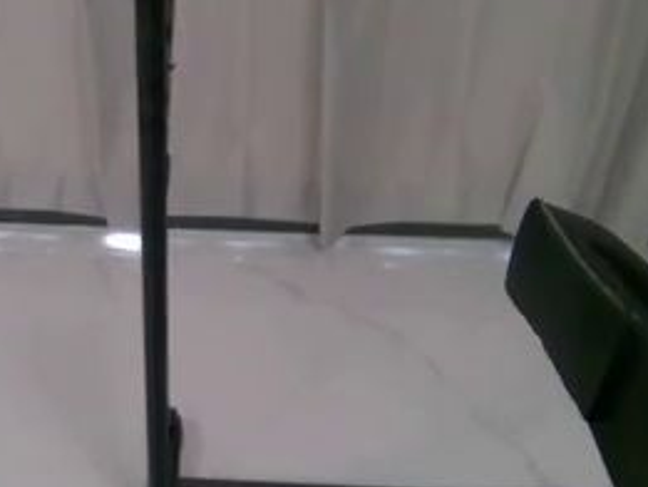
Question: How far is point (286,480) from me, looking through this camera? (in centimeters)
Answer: 107

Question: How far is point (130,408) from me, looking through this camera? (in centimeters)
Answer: 113

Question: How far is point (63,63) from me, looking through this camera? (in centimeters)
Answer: 137

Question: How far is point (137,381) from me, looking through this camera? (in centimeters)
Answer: 118

